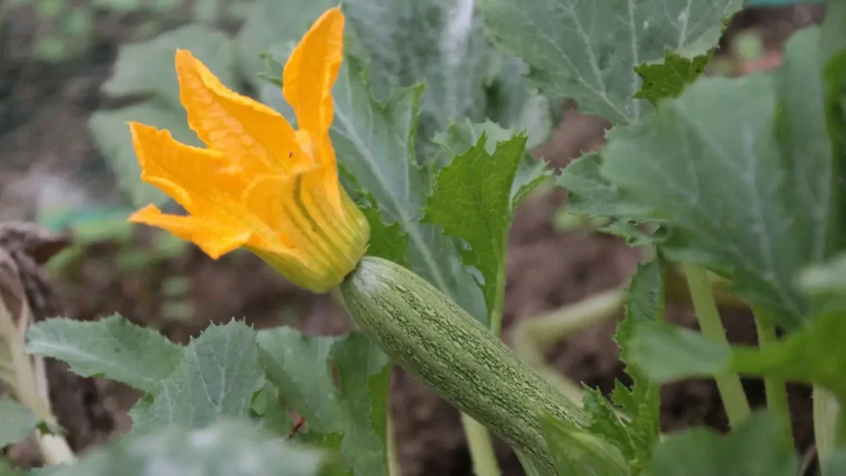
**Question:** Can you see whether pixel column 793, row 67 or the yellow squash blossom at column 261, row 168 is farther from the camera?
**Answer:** The more distant is the yellow squash blossom at column 261, row 168.

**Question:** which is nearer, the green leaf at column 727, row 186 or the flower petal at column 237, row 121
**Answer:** Going with the green leaf.

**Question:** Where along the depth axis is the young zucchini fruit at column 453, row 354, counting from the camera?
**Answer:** The camera is 0.539 metres from the young zucchini fruit at column 453, row 354.

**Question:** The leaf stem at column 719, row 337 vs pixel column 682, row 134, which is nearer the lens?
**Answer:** Closer: pixel column 682, row 134

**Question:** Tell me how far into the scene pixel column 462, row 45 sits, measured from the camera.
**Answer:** 0.750 metres.

